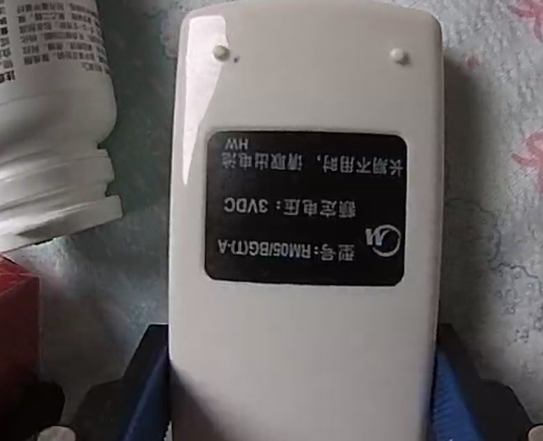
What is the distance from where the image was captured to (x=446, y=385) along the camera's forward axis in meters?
0.096

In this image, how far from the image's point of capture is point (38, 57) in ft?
0.349

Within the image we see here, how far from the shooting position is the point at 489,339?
121 millimetres

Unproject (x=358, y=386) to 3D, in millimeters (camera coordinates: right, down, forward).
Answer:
(17, 33, 100)

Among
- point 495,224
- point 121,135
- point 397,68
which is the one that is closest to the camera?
point 397,68

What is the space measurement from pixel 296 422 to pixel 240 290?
0.098ft

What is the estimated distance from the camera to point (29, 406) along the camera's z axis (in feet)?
0.452

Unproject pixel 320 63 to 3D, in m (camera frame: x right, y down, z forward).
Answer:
(0.009, -0.031, 0.098)

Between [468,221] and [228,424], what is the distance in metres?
0.073

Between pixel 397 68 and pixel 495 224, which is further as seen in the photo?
pixel 495 224

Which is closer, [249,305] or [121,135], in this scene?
[249,305]

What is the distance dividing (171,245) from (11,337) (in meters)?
0.061

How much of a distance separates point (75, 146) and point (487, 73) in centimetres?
10.0

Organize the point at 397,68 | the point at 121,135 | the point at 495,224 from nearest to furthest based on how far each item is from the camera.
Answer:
the point at 397,68
the point at 495,224
the point at 121,135

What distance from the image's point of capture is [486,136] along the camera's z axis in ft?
0.379

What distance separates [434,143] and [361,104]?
16 millimetres

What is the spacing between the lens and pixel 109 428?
8.1 centimetres

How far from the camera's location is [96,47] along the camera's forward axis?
0.122 metres

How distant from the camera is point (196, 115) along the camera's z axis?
0.102 meters

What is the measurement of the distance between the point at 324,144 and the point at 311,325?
3.5cm

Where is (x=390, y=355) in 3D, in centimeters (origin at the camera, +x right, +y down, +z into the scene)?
(2.3, 2.7, 9.9)

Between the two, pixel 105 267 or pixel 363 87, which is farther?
pixel 105 267

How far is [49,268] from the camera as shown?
14.9cm
